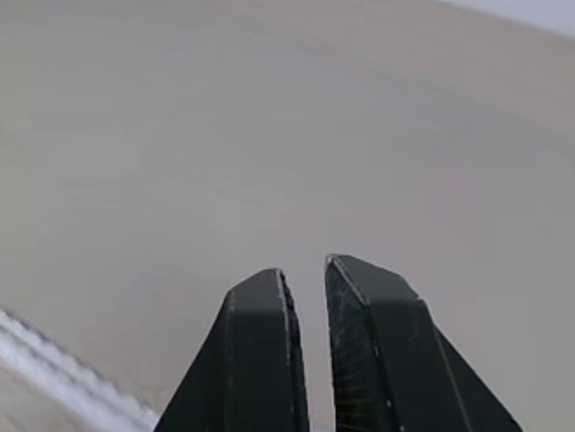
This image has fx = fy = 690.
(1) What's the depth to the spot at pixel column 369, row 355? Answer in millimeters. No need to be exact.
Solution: About 72 millimeters.
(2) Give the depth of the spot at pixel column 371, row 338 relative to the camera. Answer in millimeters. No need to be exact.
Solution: About 74 millimeters.
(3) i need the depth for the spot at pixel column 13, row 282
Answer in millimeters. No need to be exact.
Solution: About 274 millimeters.
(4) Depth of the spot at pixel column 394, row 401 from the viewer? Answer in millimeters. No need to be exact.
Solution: About 66 millimeters.
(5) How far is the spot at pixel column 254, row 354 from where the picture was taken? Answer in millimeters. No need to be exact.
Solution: About 72 millimeters.
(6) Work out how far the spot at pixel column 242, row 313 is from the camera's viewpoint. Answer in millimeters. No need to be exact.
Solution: About 78 millimeters.
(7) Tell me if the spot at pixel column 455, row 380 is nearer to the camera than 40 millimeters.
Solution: No.
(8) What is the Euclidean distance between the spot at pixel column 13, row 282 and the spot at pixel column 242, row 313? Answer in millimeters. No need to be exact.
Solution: About 224 millimeters.
